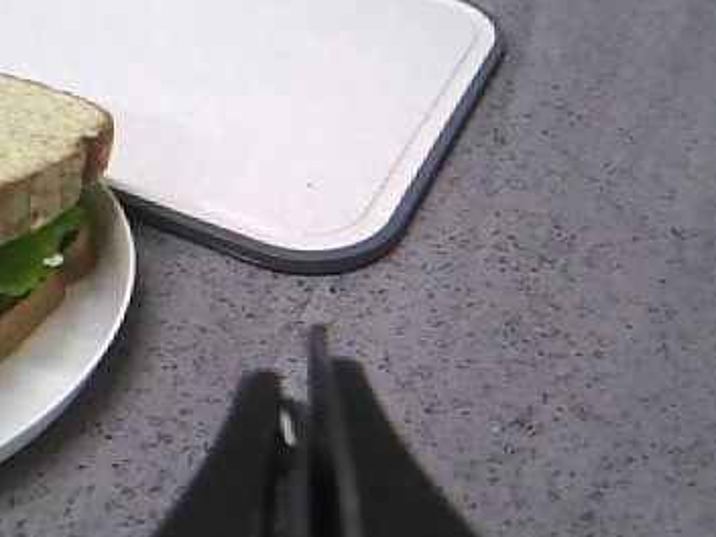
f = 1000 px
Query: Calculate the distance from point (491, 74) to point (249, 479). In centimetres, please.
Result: 43.1 cm
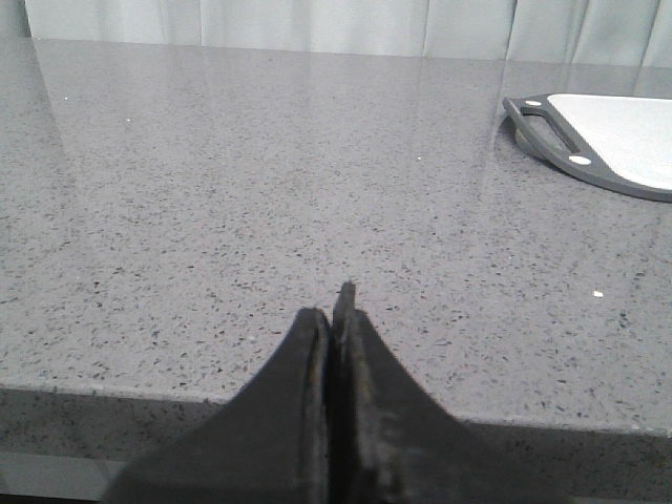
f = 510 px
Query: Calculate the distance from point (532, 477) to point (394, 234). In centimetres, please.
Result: 23.2 cm
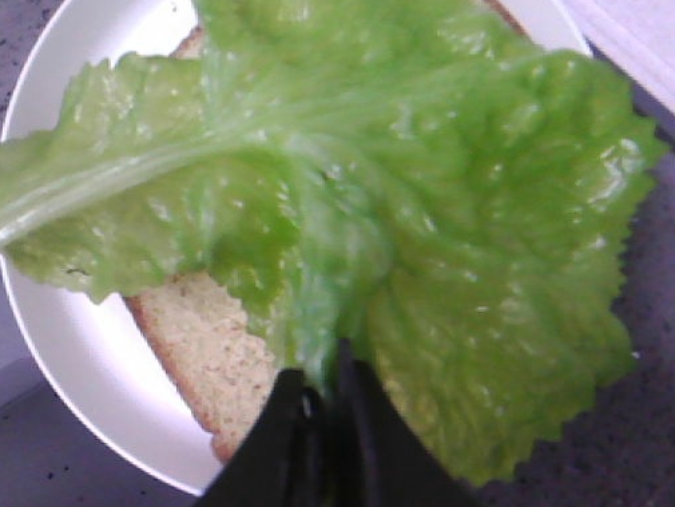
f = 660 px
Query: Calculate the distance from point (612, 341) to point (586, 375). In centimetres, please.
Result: 1.1 cm
